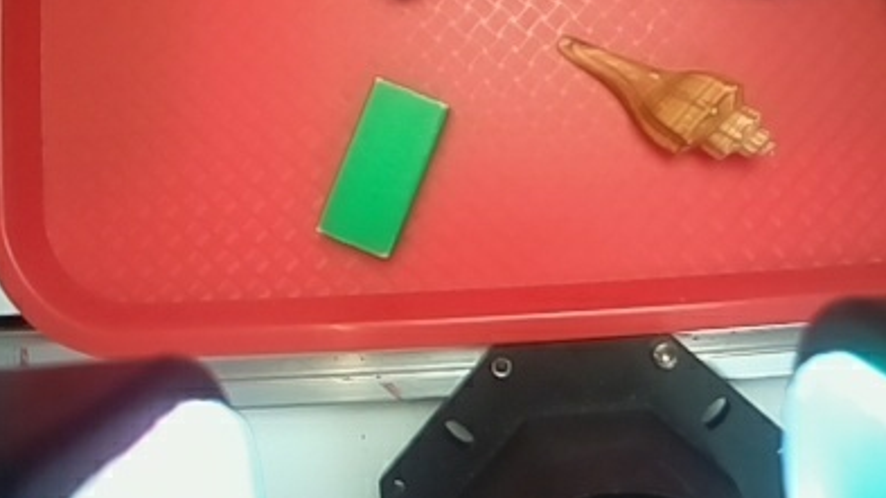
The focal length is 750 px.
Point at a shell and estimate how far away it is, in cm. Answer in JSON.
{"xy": [686, 111], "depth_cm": 25.8}
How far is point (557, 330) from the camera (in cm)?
26.8
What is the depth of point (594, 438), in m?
0.236
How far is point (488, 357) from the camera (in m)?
0.270
